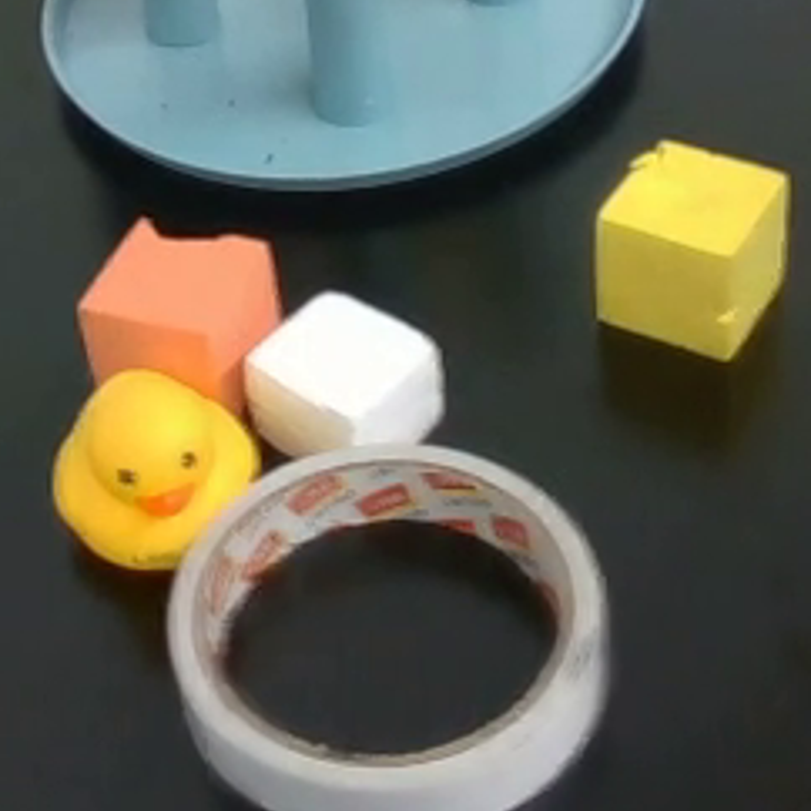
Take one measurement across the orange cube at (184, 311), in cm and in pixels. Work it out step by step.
Physical span: about 4.7 cm
Opposite edges: (90, 290), (273, 331)
Span in pixels = sqrt((273 - 90)^2 + (331 - 290)^2) = 188 px
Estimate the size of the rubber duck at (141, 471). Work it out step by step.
Physical span: about 4.4 cm
Opposite edges: (82, 538), (207, 398)
Span in pixels = sqrt((207 - 82)^2 + (538 - 398)^2) = 188 px
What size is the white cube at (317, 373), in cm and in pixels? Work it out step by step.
Physical span: about 4.8 cm
Opposite edges: (245, 382), (441, 358)
Span in pixels = sqrt((441 - 245)^2 + (382 - 358)^2) = 197 px
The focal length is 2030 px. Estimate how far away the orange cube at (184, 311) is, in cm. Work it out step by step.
Distance = focal length * physical span / span in pixels = 2030 * 4.7 / 188 = 50.8 cm
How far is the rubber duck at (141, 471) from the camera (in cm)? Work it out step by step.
Distance = focal length * physical span / span in pixels = 2030 * 4.4 / 188 = 47.5 cm
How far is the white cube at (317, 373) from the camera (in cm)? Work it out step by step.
Distance = focal length * physical span / span in pixels = 2030 * 4.8 / 197 = 49.5 cm
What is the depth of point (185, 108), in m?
0.623
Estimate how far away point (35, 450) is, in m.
0.516
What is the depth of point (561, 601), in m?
0.445
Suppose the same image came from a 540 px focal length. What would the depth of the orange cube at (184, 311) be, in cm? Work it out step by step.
Distance = focal length * physical span / span in pixels = 540 * 4.7 / 188 = 13.5 cm
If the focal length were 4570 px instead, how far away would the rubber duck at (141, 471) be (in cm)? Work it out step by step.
Distance = focal length * physical span / span in pixels = 4570 * 4.4 / 188 = 107.0 cm
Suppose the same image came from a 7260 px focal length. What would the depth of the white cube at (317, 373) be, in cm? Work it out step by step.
Distance = focal length * physical span / span in pixels = 7260 * 4.8 / 197 = 176.9 cm
